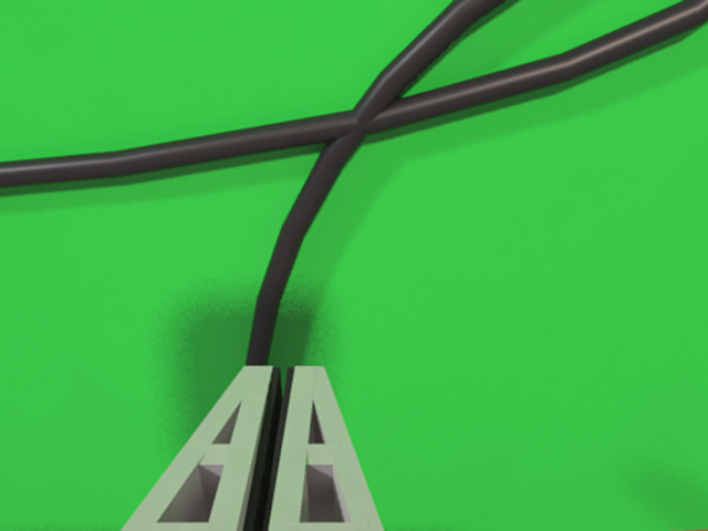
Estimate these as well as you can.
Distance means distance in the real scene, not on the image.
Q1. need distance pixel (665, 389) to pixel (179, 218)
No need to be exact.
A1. Around 13 cm.

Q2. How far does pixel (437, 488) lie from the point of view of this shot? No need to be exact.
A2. Around 17 cm.

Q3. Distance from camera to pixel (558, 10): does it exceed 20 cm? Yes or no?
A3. No.

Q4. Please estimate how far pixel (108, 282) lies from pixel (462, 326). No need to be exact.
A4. Around 8 cm.

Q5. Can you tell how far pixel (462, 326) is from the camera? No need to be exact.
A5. Around 14 cm.

